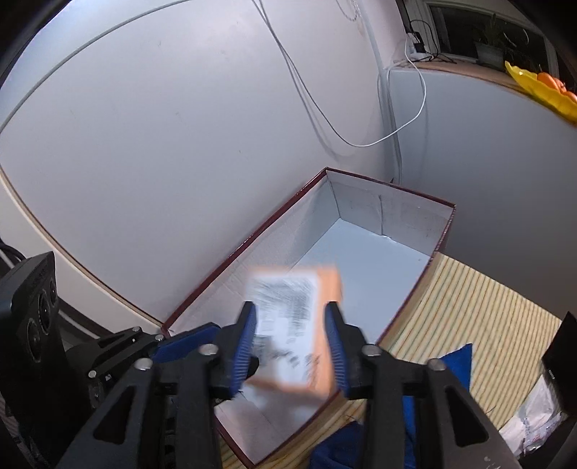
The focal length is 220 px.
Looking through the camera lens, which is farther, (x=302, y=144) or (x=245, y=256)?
(x=302, y=144)

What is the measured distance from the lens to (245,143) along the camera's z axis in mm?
221

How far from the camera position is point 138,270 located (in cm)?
18.2

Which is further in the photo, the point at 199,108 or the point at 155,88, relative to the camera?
the point at 199,108

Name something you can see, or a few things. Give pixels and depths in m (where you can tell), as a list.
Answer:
- clear plastic packet (537, 419)
- blue cloth (458, 364): 0.158 m
- striped mat (487, 318)
- box floor (361, 253): 0.309 m
- blurred pack (299, 325): 0.112 m

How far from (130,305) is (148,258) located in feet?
0.187

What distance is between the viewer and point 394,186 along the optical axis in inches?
8.99

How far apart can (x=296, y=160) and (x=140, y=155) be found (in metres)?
0.198

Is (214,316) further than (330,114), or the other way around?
(330,114)

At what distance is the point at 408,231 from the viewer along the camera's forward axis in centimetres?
26.1

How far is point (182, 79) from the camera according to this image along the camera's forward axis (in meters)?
0.141

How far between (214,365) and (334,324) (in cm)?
5.4

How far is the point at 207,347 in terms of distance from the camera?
0.252ft

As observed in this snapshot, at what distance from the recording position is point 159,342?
4.97 inches

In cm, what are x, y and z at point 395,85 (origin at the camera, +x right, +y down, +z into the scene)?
(23.8, -37.0, 35.8)

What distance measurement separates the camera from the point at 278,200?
290 millimetres

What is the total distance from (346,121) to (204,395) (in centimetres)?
40.1

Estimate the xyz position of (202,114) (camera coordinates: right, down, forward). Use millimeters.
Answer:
(-83, -130, 173)
